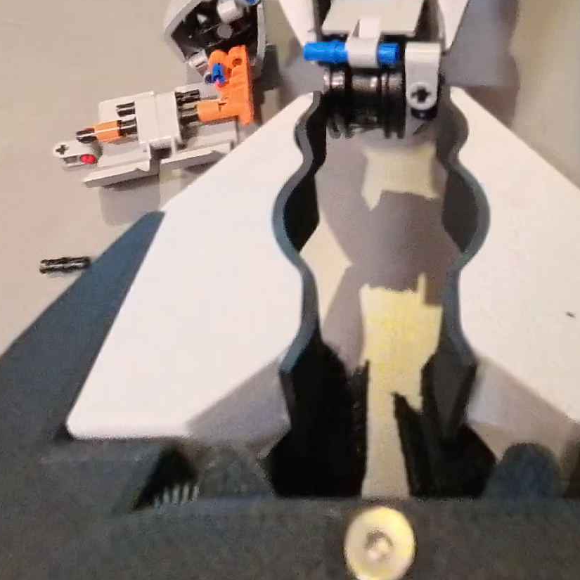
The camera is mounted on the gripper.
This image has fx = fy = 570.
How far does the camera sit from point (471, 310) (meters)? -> 0.075 m from the camera.
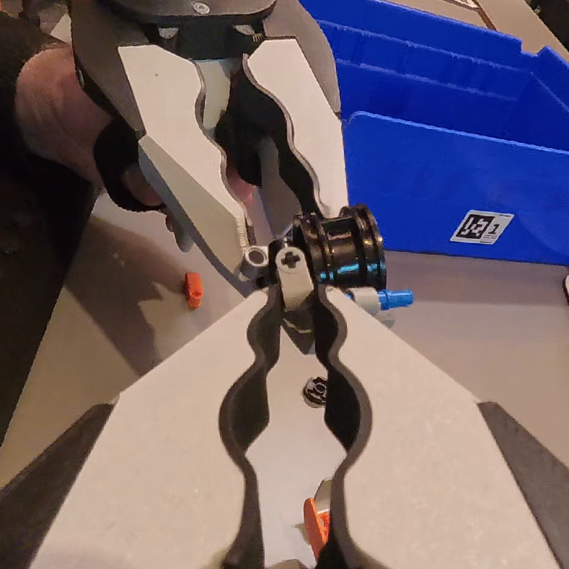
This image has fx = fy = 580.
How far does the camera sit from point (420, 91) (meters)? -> 0.563 m from the camera.
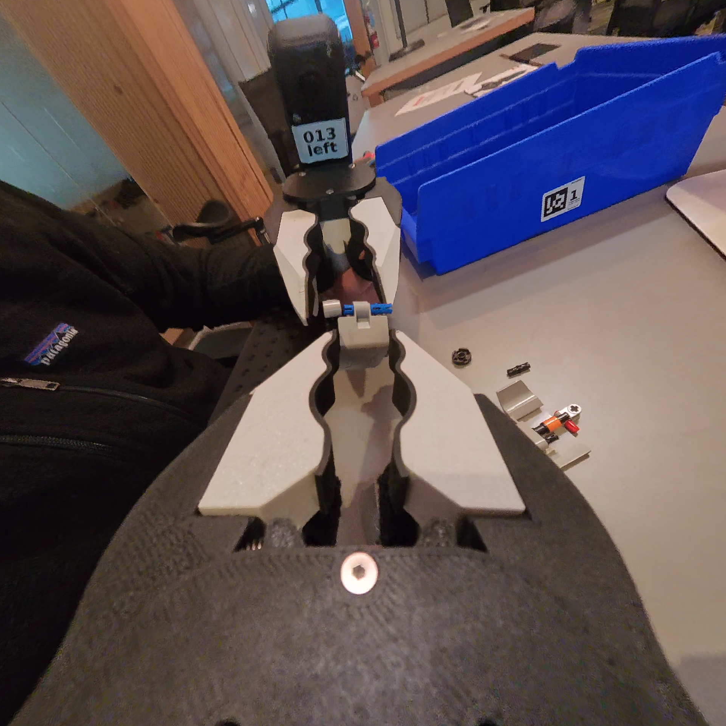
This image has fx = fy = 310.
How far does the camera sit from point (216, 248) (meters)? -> 0.406 m from the camera.
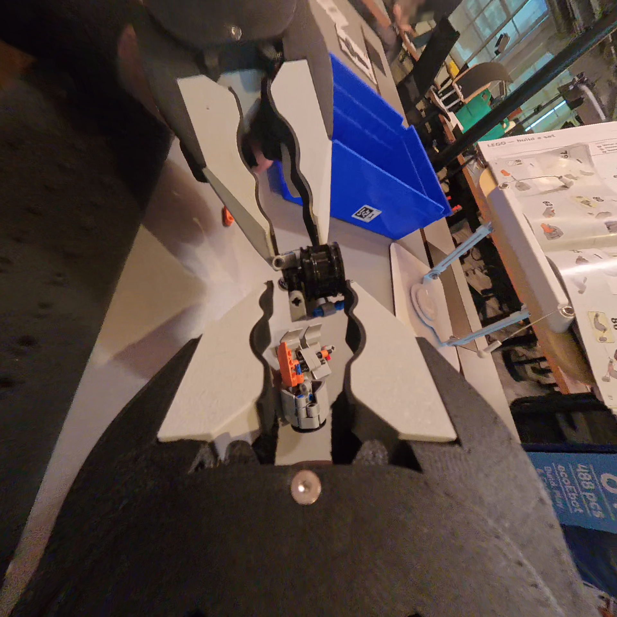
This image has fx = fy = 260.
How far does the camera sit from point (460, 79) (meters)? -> 2.450 m from the camera.
